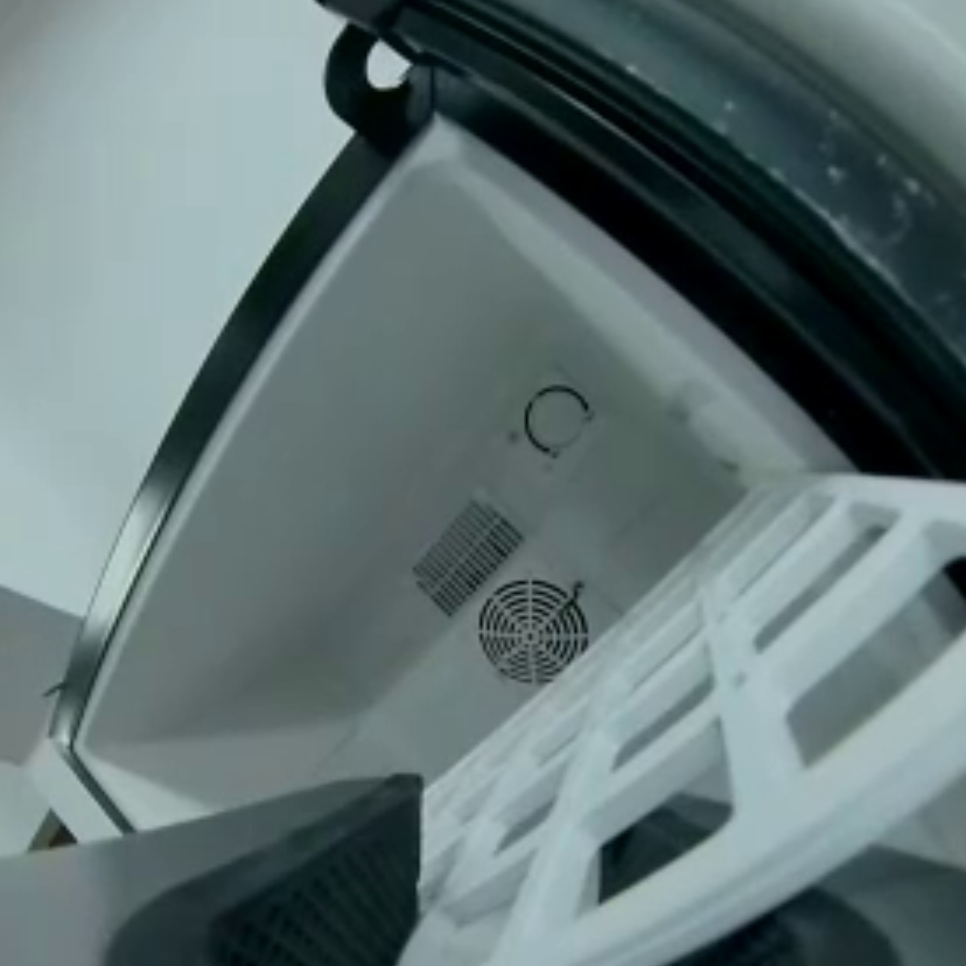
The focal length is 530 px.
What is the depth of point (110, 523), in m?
0.670
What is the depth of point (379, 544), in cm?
39.3
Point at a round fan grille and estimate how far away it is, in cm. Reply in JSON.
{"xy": [533, 621], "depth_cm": 37.4}
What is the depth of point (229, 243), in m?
0.585
